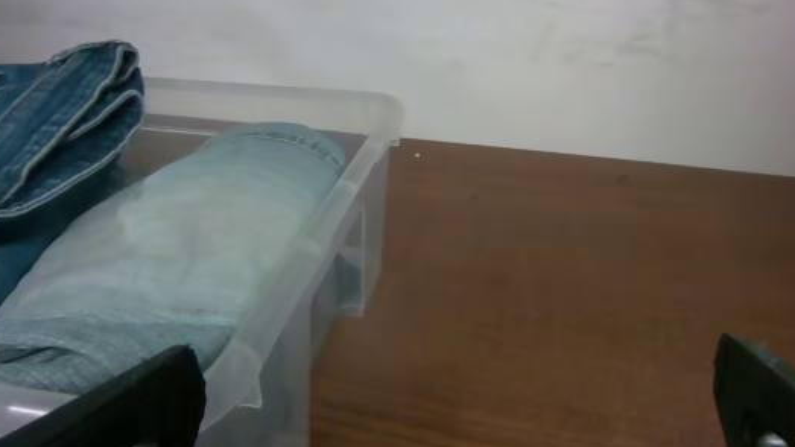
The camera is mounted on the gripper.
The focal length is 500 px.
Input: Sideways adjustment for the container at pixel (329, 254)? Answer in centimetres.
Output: Should be 4.7 centimetres to the left.
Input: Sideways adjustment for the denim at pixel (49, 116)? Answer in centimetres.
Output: Should be 23.4 centimetres to the left.
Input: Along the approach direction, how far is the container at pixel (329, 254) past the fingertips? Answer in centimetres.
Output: 10.8 centimetres or so.
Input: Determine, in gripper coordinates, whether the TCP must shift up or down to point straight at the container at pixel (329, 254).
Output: You'd move down.
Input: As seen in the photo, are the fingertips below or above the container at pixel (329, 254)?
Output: In the photo, the fingertips are below the container at pixel (329, 254).
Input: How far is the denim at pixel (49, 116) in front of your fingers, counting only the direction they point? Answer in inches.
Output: Estimated 8.3 inches.
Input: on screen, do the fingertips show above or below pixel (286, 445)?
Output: The fingertips appear above pixel (286, 445) in the picture.
